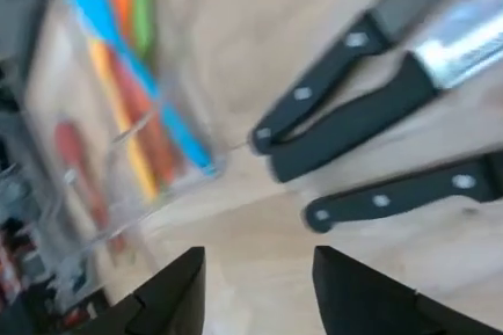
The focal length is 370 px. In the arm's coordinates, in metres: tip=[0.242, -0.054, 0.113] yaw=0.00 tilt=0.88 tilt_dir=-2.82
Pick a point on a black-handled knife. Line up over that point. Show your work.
Black-handled knife: at (491, 176)
Where the gripper would land: (433, 141)
Gap right in the image ≈ 0.029 m
Gap up in the image ≈ -0.001 m
Image right, in the arm's axes = (cos(yaw), sin(yaw)) = (cos(0.00), sin(0.00)) = (1.000, 0.000)
Image up, in the arm's axes = (-sin(yaw), cos(yaw)) = (0.000, 1.000)
Move = gap right · image right + gap up · image up = 0.029 · (1.000, 0.000) + (-0.001) · (0.000, 1.000) = (0.029, -0.001) m
Goal = tip + move = (0.242, -0.054) + (0.029, -0.001) = (0.271, -0.055) m
Length of the move = √(0.029² + (-0.001)²) = 0.029 m
Lined up before moving (within 0.02 m)? 0.029 ≥ 0.02, so no
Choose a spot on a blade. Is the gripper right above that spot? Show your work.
Blade: at (399, 8)
Where the gripper would land: (433, 141)
Gap right in the image ≈ -0.031 m
Gap up in the image ≈ 0.054 m
Image right, in the arm's axes = (cos(yaw), sin(yaw)) = (cos(0.00), sin(0.00)) = (1.000, 0.000)
Image up, in the arm's axes = (-sin(yaw), cos(yaw)) = (0.000, 1.000)
Move = gap right · image right + gap up · image up = -0.031 · (1.000, 0.000) + 0.054 · (0.000, 1.000) = (-0.031, 0.054) m
Goal = tip + move = (0.242, -0.054) + (-0.031, 0.054) = (0.211, 0.000) m
Length of the move = √((-0.031)² + 0.054²) = 0.062 m
Lined up (within 0.02 m)? 0.062 ≥ 0.02, so no
